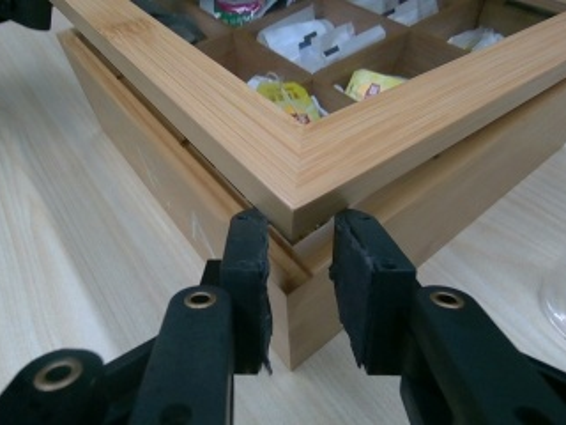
From the lens, the point at (186, 29) is about 0.22 m away.
From the lens, the point at (299, 252) is about 0.10 m away.
In this image, the depth of the point at (388, 277) is roughly 0.07 m.
Along the optical axis, the point at (103, 185) lies beyond the point at (501, 146) by 0.09 m.
